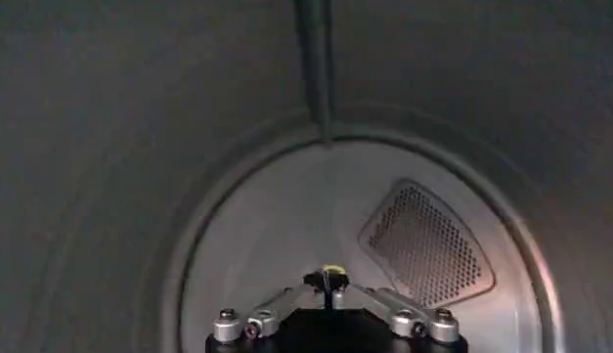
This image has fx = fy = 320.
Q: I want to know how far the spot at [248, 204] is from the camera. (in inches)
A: 23.7 in, roughly.
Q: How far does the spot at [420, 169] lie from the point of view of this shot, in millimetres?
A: About 578 mm from the camera.
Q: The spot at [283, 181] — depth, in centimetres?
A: I'd say 61.0 cm.
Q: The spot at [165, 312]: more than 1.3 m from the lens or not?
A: No.
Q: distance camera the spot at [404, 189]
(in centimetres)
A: 58.1 cm from the camera.
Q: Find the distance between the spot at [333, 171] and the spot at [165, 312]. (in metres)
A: I get 0.378 m.
